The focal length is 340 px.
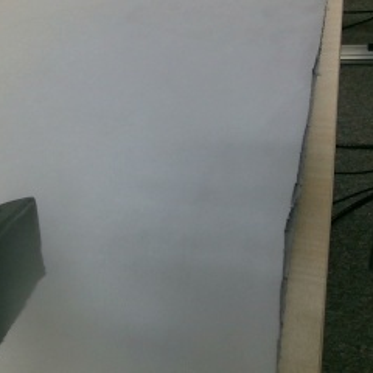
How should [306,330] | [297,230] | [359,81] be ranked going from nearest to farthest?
[306,330] → [297,230] → [359,81]

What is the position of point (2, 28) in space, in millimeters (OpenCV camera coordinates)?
(-155, -133, 276)

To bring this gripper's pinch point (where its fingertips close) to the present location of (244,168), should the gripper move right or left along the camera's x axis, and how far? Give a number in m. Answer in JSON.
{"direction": "right", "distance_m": 0.021}

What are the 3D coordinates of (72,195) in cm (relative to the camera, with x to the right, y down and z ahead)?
(-5.5, 0.4, 15.9)

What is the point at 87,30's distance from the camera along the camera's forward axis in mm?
249

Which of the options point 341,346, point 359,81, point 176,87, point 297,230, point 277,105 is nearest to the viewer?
point 297,230

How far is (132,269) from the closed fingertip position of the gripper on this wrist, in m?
0.04

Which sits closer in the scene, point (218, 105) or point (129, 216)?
point (129, 216)

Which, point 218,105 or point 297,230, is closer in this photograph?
point 297,230

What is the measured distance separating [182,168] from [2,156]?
0.10 metres

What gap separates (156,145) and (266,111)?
5.7 cm

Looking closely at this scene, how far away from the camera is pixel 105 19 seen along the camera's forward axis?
0.832 feet

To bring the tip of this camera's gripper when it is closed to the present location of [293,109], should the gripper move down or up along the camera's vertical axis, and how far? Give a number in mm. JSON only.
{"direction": "up", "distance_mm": 44}

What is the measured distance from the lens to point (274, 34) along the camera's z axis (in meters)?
0.20

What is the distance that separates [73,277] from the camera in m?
0.14

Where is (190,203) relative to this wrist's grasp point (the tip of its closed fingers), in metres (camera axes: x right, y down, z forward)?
(-0.003, 0.001, 0.033)

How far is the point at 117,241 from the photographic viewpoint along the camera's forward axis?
0.14 m

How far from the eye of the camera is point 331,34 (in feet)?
0.65

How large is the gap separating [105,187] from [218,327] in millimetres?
81

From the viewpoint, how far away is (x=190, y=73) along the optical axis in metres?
0.20

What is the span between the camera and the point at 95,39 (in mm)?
239

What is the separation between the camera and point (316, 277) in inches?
4.75

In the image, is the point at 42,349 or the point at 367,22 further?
the point at 367,22

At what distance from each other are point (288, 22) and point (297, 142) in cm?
9.9

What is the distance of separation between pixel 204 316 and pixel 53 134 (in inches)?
5.10

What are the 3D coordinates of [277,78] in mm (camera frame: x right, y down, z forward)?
(48, -58, 182)

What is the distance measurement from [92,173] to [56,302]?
2.47 inches
